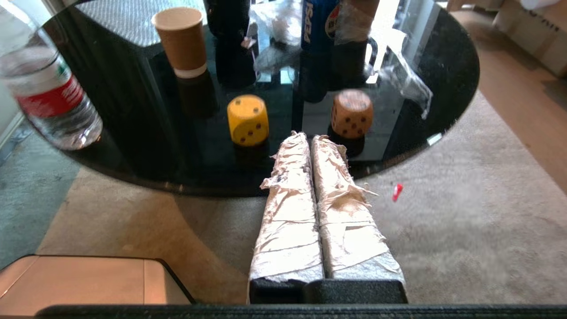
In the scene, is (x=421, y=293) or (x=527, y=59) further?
(x=527, y=59)

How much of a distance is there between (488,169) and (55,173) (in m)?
1.398

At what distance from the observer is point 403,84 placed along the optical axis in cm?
49.4

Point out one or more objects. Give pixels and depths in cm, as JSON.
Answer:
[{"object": "tan die", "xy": [352, 113], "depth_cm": 37.9}, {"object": "yellow die", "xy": [247, 120], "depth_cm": 36.2}]

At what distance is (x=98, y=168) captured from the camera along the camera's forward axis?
0.372 meters

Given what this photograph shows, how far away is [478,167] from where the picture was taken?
0.928 metres

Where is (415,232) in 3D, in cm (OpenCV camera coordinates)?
(35.7, 19.0, 77.5)

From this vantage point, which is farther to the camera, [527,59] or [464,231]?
[527,59]

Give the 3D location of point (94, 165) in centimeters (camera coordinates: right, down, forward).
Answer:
(-25.2, 0.4, 37.5)

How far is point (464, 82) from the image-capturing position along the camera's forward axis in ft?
1.657

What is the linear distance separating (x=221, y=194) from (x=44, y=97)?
0.232 m

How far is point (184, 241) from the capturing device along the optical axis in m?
0.759

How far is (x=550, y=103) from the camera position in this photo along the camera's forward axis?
115.7 cm

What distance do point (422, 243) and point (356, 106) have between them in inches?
21.40

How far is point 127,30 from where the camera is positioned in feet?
1.976

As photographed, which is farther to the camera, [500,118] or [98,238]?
[500,118]

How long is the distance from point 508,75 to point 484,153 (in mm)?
583

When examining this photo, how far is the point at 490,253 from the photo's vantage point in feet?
2.421
